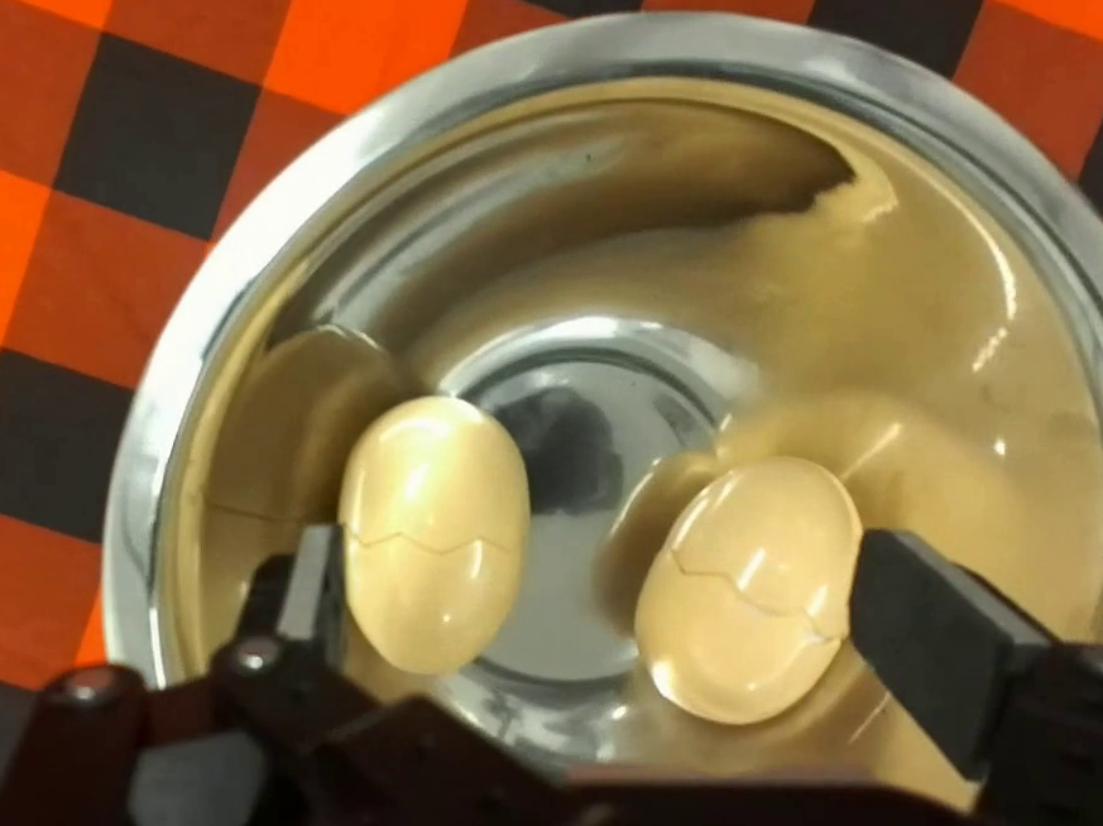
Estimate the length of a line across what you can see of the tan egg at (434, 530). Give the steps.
Physical size ≈ 6.2 cm
Edge pixels: (434, 397), (434, 673)
Apparent size = 673 - 397 = 276 px
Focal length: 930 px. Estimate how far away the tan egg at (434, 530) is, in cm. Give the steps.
Distance = focal length · physical size / apparent size = 930 · 6.2 / 276 = 20.9 cm
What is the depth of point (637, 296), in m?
0.223
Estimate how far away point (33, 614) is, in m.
0.239
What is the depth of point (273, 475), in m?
0.198
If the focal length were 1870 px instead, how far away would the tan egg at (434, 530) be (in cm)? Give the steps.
Distance = focal length · physical size / apparent size = 1870 · 6.2 / 276 = 42.0 cm
